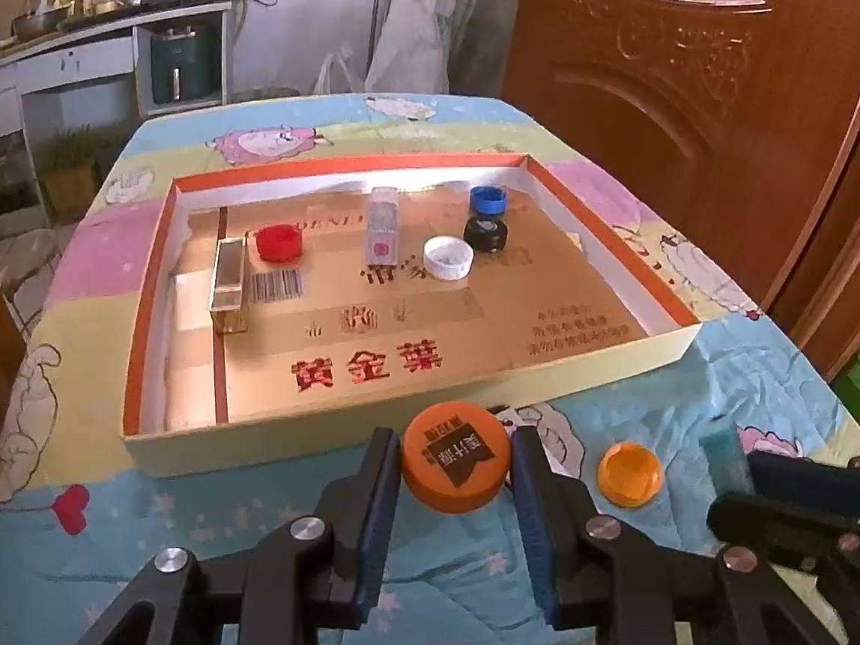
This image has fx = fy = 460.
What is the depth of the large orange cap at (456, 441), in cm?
12.6
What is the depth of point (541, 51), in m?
0.902
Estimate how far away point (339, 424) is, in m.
0.176
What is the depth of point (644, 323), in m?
0.286
